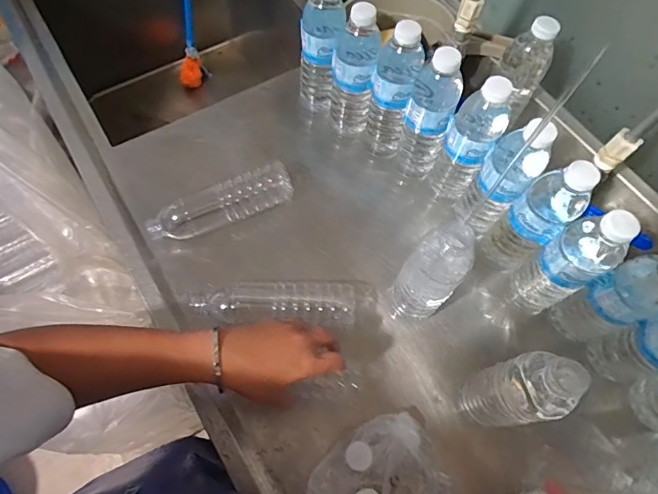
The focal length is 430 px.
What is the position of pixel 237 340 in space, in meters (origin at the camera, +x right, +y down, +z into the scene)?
(-0.085, 0.086, 0.391)

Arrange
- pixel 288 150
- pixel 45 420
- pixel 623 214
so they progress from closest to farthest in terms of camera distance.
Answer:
pixel 45 420, pixel 623 214, pixel 288 150

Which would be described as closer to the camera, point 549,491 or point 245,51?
point 549,491

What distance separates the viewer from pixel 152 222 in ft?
1.901

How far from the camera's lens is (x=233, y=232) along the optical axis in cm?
63.3

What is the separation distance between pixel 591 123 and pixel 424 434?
542mm

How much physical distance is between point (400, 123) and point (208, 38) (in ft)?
2.831

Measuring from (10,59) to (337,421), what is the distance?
1203mm

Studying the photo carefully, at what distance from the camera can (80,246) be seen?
28.46 inches

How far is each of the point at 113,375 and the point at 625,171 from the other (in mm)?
648

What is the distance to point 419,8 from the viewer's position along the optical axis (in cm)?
71.2

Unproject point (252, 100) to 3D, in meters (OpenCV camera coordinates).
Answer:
(-0.131, -0.250, 0.726)

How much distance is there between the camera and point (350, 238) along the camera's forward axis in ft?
2.223

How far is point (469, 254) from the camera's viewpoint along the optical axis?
426 millimetres

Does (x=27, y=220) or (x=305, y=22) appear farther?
(x=27, y=220)

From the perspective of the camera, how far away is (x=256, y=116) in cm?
72.7

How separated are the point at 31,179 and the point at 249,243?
40.8 centimetres

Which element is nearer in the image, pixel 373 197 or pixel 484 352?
pixel 484 352

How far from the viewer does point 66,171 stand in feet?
2.292

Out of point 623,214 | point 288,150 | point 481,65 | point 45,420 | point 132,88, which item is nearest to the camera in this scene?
point 45,420

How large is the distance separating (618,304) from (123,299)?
0.738 metres

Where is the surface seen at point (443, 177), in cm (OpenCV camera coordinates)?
(16.7, -10.1, 63.0)

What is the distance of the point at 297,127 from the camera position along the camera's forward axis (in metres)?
0.743
